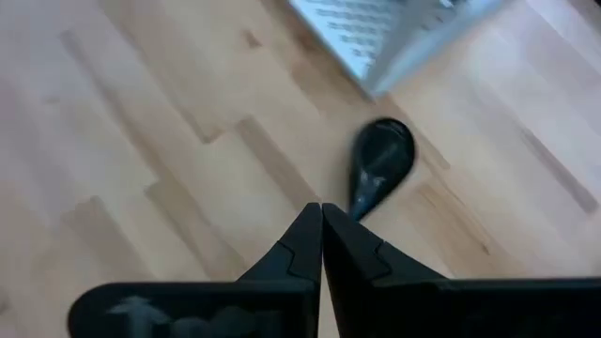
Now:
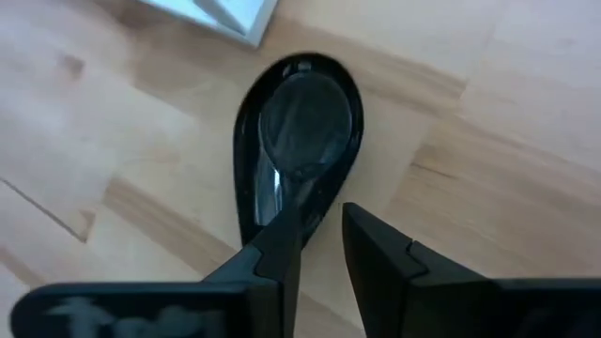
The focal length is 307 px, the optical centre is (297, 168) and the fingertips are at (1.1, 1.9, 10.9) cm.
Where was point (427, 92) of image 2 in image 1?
[436, 162]
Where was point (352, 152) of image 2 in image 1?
[402, 175]
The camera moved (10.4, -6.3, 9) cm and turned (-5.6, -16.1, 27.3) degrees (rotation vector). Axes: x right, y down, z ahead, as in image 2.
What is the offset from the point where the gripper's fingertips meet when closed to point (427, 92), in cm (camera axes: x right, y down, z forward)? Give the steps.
In image 1: (436, 162)
Lens distortion: small
Without the rotation = (436, 162) rotated by (5.6, 16.1, -27.3) degrees = (528, 29)
Parallax in x = 528 - 427 = 101 px
Pixels from centre = 528 - 297 = 231 px
Depth = (focal length · move right - pixels from centre · move ahead) / parallax = (307 · 10.4 - 231 · 9) / 101 = (3192.8 - 2079) / 101 = 1113.8 / 101 = 11.0 cm
Right of the camera = (x - centre x) · depth / focal length = (427 - 297) · 11.0 / 307 = 4.7 cm
Down from the camera = (y - centre y) · depth / focal length = (92 - 168) · 11.0 / 307 = -2.7 cm
Offset = (right, down, depth) - fingertips = (4.7, -2.7, 11.0) - (1.1, 1.9, 10.9) = (3.6, -4.6, 0.1) cm
Is that point where the fingertips would close? no
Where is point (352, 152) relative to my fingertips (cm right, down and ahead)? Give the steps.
In image 1: (402, 175)
Lens distortion: small
Without the rotation = (402, 175) rotated by (5.6, 16.1, -27.3) degrees = (492, 65)
Parallax in x = 492 - 352 = 140 px
Pixels from centre = 492 - 297 = 195 px
Depth = (focal length · move right - pixels from centre · move ahead) / parallax = (307 · 10.4 - 195 · 9) / 140 = (3192.8 - 1755) / 140 = 1437.8 / 140 = 10.3 cm
Right of the camera = (x - centre x) · depth / focal length = (352 - 297) · 10.3 / 307 = 1.8 cm
Down from the camera = (y - centre y) · depth / focal length = (152 - 168) · 10.3 / 307 = -0.5 cm
Offset = (right, down, depth) - fingertips = (1.8, -0.5, 10.3) - (1.1, 1.9, 10.9) = (0.7, -2.4, -0.6) cm
Is that point where the fingertips would close? no
